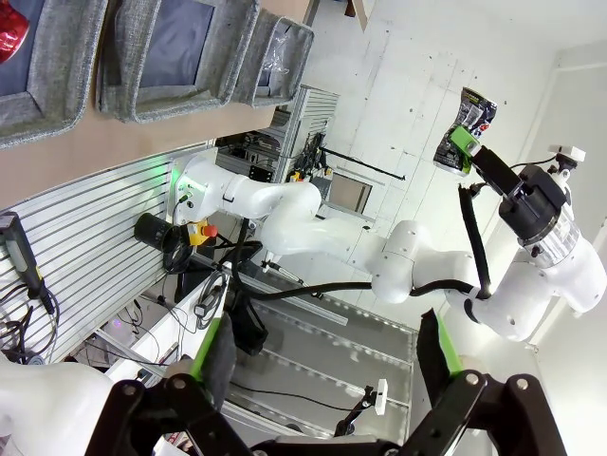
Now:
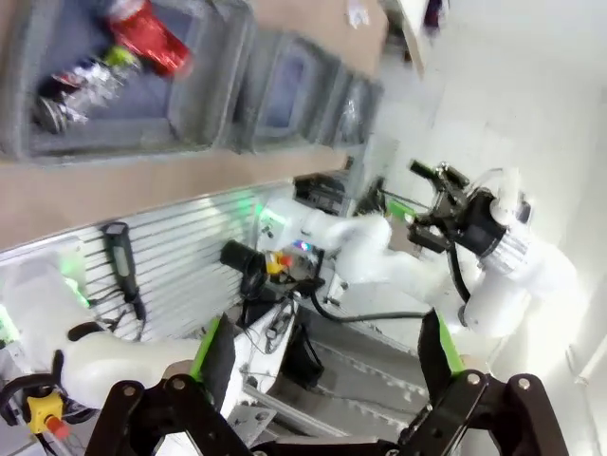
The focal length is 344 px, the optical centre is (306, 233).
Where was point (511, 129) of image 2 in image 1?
[458, 85]
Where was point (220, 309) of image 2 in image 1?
[143, 287]
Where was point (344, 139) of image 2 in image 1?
[269, 94]
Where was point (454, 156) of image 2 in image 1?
[397, 110]
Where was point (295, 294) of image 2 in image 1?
[225, 265]
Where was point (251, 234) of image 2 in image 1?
[168, 204]
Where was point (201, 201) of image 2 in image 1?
[105, 175]
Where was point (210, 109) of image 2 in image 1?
[74, 74]
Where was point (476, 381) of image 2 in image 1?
on the gripper
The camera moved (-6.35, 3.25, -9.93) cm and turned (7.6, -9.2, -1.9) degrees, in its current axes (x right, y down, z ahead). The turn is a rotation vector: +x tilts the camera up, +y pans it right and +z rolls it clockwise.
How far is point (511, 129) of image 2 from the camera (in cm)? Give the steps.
In image 1: (458, 85)
Lens distortion: too large to triangulate
Depth ≈ 307.9 cm
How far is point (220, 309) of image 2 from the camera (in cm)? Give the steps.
In image 1: (143, 287)
Lens distortion: too large to triangulate
Depth ≈ 111.4 cm
